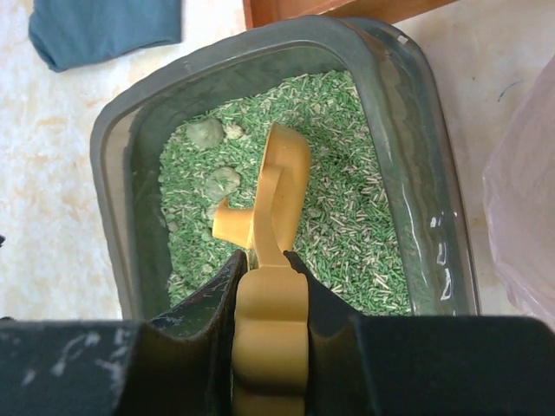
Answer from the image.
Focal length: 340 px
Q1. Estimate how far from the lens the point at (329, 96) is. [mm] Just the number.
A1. 265

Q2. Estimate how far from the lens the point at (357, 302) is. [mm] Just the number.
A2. 89

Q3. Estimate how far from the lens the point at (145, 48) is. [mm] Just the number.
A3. 379

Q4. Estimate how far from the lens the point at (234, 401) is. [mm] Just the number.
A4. 80

